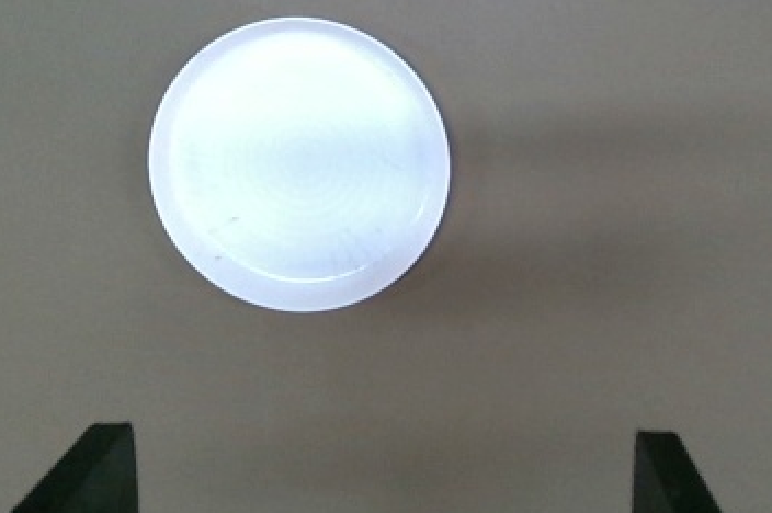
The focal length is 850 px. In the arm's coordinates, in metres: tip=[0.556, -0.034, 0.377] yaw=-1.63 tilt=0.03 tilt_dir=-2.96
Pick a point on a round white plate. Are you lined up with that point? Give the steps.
Round white plate: at (299, 139)
Where the gripper would land: (421, 154)
Gap right in the picture ≈ -0.077 m
Gap up in the picture ≈ 0.009 m
Picture right, in the arm's axes = (cos(yaw), sin(yaw)) = (cos(-1.63), sin(-1.63)) = (-0.059, -0.998)
Picture up, in the arm's axes = (-sin(yaw), cos(yaw)) = (0.998, -0.059)
Move = gap right × picture right + gap up × picture up = -0.077 × (-0.059, -0.998) + 0.009 × (0.998, -0.059) = (0.014, 0.076) m
New position = tip + move = (0.556, -0.034) + (0.014, 0.076) = (0.570, 0.042) m
Length of the move = √(0.014² + 0.076²) = 0.077 m
Lined up (within 0.02 m)? 0.077 ≥ 0.02, so no
